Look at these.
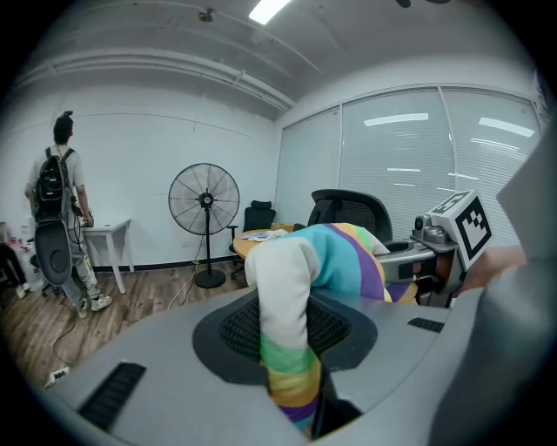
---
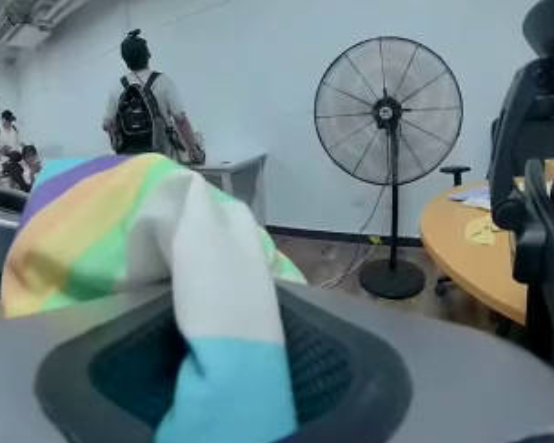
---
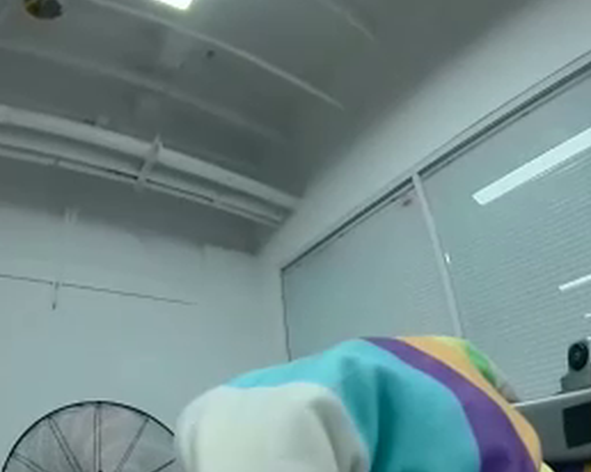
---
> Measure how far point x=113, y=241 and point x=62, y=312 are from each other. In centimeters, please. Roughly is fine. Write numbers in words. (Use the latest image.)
fifty-six centimetres
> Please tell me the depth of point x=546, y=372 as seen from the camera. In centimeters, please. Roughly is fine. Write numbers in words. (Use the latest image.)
ninety-four centimetres
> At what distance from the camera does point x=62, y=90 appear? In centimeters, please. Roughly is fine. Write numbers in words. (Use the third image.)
two hundred eight centimetres
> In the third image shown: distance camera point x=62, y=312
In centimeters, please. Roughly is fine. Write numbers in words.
one hundred fifty-nine centimetres
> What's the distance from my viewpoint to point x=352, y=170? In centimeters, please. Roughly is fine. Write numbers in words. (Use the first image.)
one hundred seventeen centimetres
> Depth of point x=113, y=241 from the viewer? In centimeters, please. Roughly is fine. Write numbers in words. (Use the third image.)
two hundred centimetres
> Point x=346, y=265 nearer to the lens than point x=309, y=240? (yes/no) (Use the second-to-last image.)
yes
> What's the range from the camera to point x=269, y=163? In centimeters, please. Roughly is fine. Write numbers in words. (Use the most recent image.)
two hundred eighty-four centimetres
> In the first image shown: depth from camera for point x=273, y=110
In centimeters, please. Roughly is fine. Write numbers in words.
two hundred eight centimetres
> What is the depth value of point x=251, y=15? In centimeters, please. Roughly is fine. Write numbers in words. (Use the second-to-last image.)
one hundred seventy-nine centimetres
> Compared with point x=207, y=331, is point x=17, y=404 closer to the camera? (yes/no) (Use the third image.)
yes
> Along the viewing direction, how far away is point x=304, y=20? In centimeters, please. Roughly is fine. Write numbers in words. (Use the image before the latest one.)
one hundred sixty-nine centimetres
